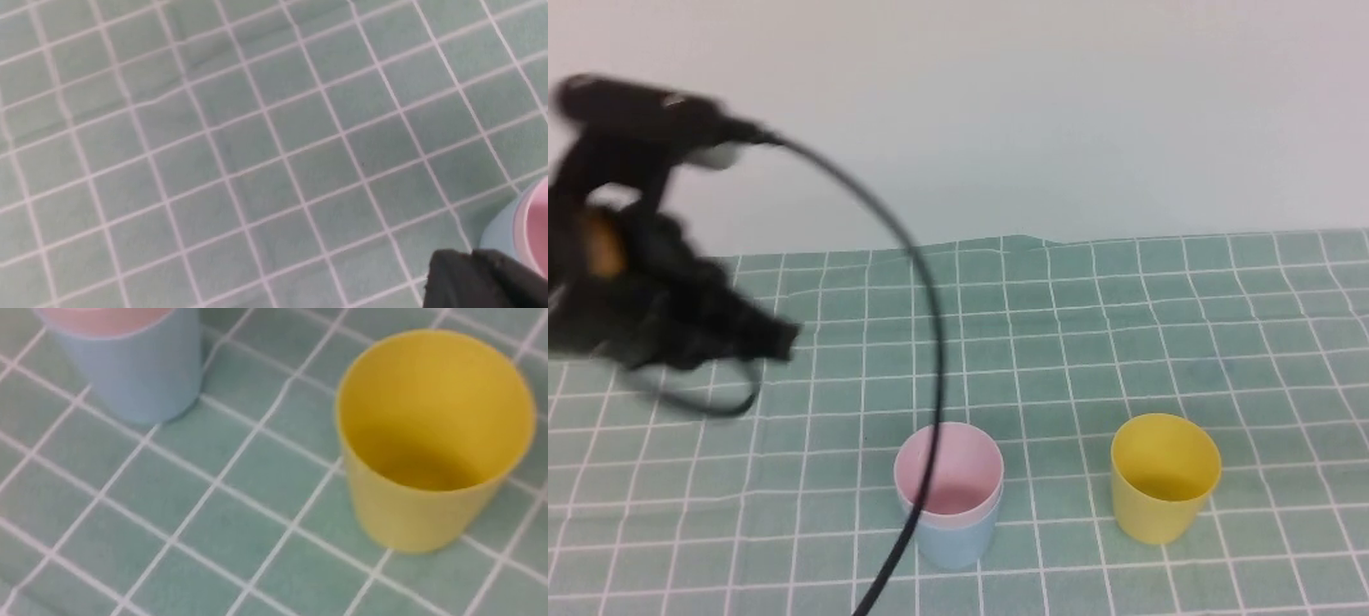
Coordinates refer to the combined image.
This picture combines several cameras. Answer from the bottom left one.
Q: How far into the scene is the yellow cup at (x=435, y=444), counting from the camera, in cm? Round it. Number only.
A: 35
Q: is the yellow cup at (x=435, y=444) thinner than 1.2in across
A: Nope
